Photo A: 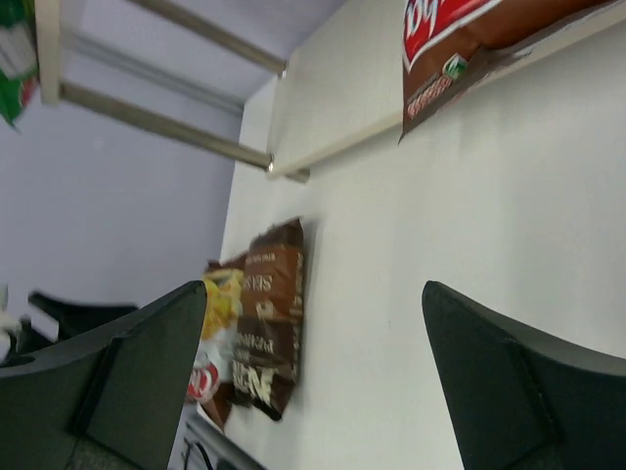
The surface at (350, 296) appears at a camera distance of 46cm.
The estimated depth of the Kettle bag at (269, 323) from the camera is 50cm.
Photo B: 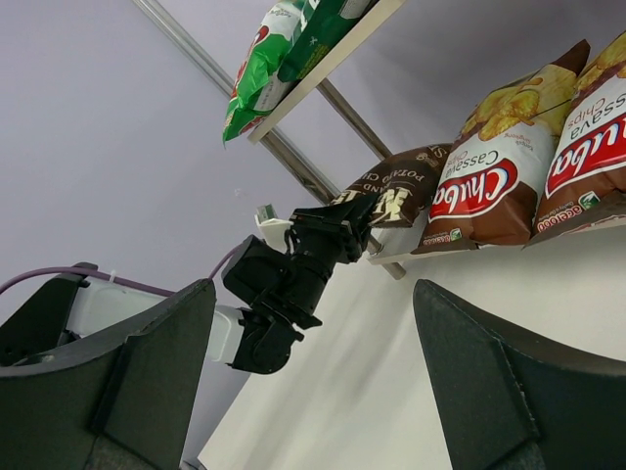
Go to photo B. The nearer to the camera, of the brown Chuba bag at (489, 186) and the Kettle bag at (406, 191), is the brown Chuba bag.
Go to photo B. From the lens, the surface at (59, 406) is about 6cm away.
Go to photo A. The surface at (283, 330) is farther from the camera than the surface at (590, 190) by 23cm.
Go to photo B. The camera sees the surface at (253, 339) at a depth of 44cm.
